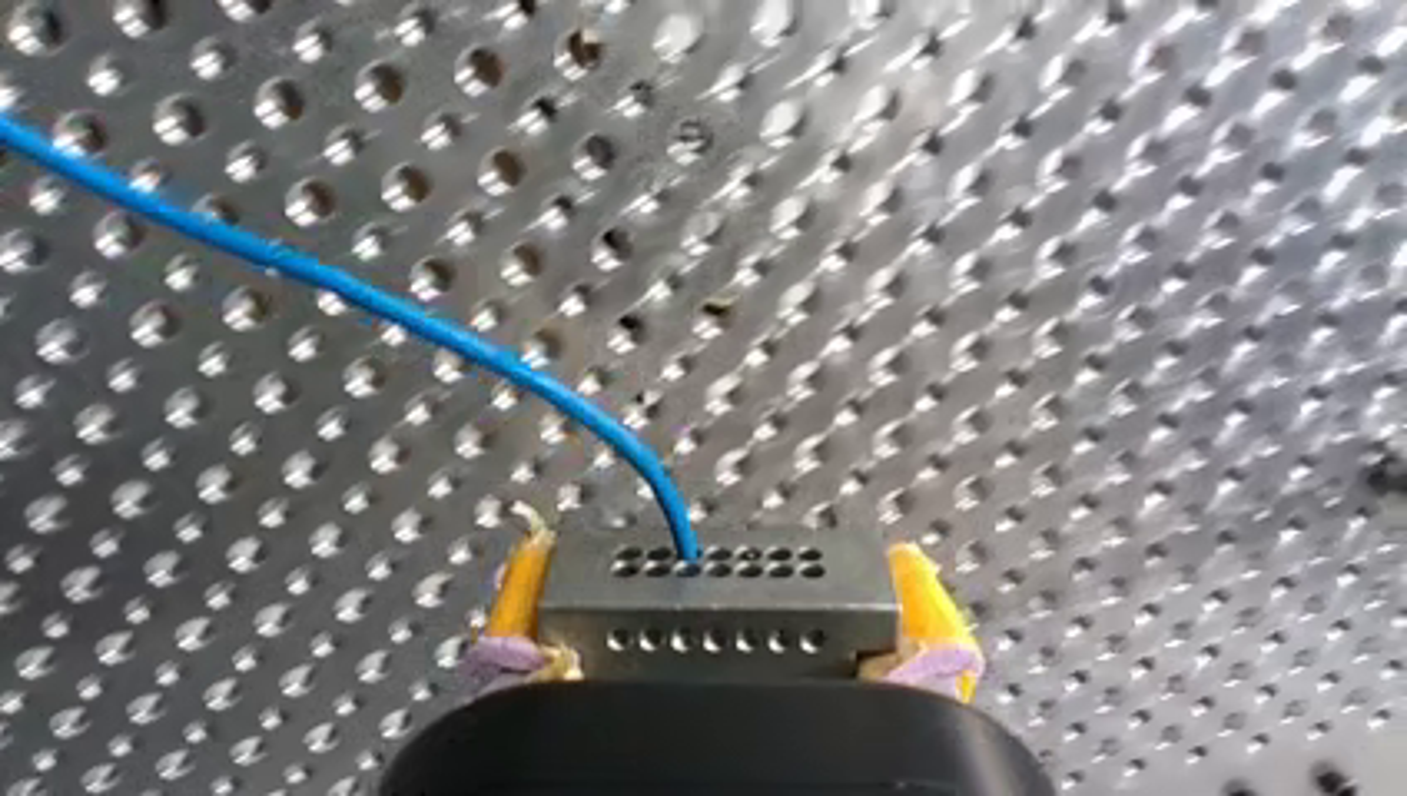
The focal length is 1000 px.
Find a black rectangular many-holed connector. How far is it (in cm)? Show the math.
Pixel: (774, 608)
Opposite edges: (542, 603), (894, 603)
Size in pixels = 894 - 542 = 352 px
Physical size ≈ 4.0 cm
Depth = focal length × physical size / size in pixels = 1000 × 4.0 / 352 = 11.4 cm
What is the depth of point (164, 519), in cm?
23.9
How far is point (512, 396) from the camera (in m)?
0.24
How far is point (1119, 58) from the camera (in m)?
0.21
